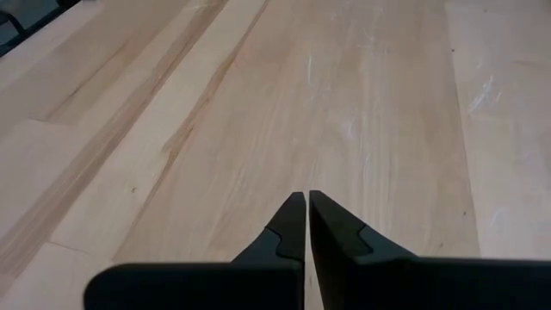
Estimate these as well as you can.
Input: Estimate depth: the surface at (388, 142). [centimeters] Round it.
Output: 19 cm
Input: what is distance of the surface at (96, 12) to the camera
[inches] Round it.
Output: 13 in
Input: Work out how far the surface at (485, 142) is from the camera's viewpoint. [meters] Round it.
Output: 0.19 m
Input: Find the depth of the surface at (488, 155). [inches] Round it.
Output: 7 in
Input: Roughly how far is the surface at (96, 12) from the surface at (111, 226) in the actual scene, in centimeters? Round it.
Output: 28 cm
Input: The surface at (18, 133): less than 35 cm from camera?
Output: yes
